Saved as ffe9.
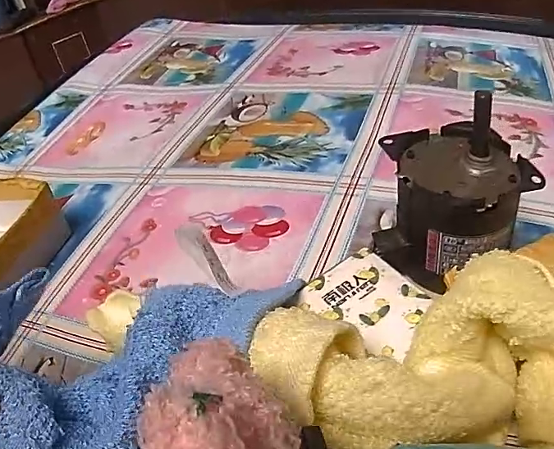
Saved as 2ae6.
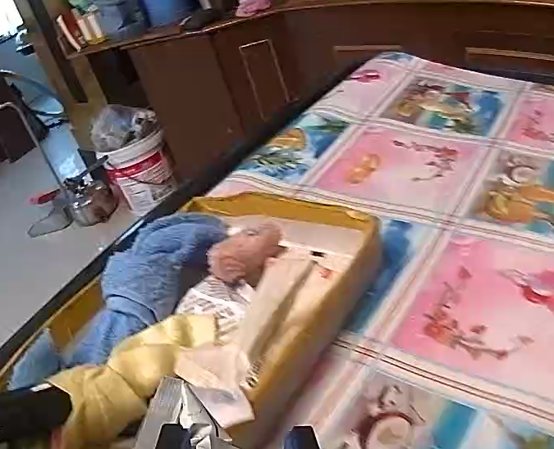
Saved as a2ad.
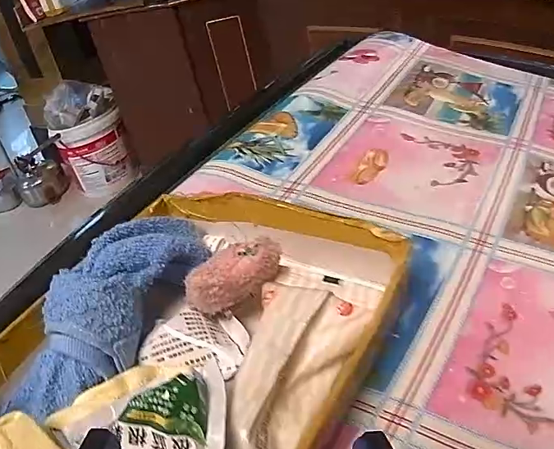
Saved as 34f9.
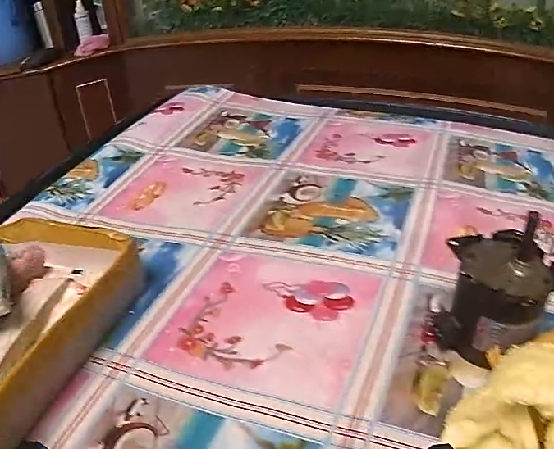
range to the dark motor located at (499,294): 251mm
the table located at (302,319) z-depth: 323mm
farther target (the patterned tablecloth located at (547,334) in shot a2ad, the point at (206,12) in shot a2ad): the point at (206,12) in shot a2ad
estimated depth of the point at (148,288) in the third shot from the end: 344mm
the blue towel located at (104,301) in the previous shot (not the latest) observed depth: 252mm
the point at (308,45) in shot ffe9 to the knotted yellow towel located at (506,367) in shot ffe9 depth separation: 366mm
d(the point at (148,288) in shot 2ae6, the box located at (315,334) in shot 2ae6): 127mm
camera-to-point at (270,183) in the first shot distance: 324mm
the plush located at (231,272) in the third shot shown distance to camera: 262mm
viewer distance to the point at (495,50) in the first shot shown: 457mm
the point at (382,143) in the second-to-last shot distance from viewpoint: 430mm
